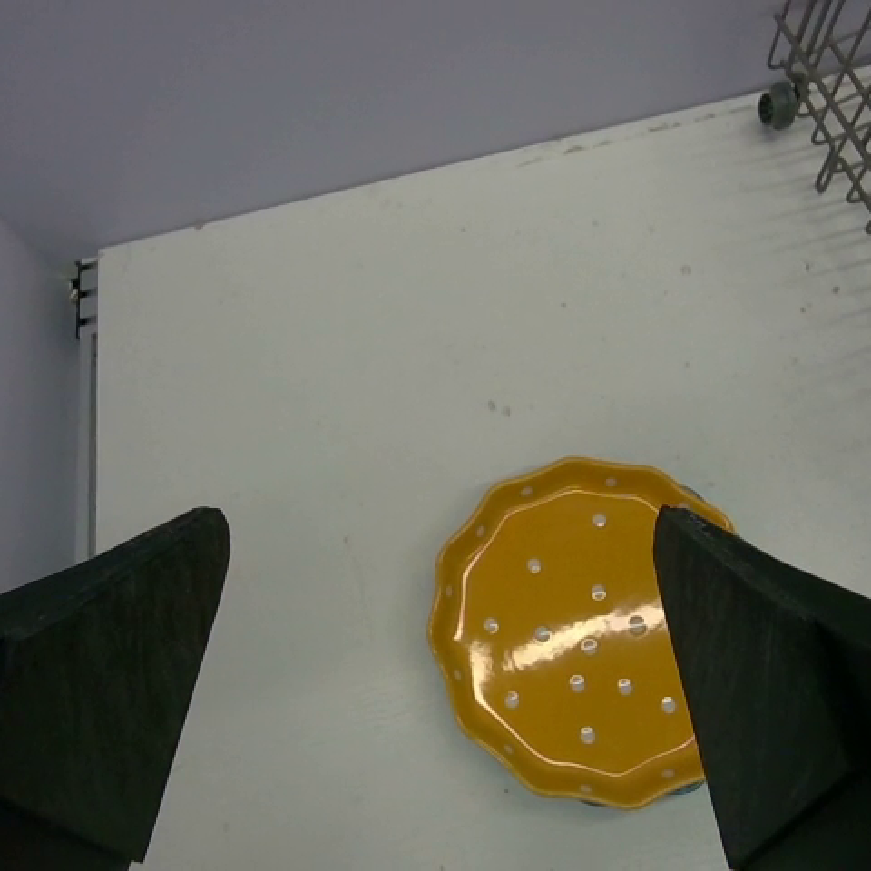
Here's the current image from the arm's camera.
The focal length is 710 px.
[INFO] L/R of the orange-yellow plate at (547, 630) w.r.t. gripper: Right.
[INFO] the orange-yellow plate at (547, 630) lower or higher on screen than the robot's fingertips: Lower.
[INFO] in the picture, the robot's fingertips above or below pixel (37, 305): Below.
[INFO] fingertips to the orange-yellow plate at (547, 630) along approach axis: 92 mm.
